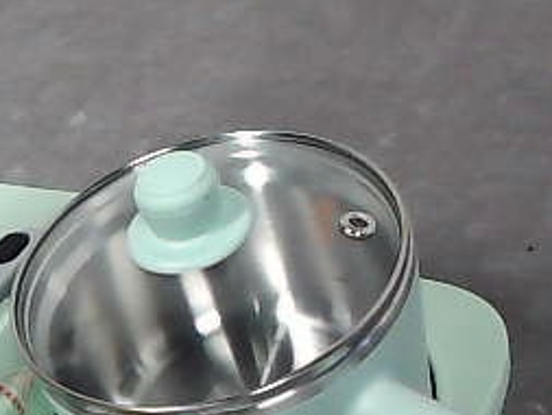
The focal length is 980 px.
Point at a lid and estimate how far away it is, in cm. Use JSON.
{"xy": [197, 291], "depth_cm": 35.1}
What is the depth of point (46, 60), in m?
0.858
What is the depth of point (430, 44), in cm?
69.4
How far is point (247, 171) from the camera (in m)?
0.387
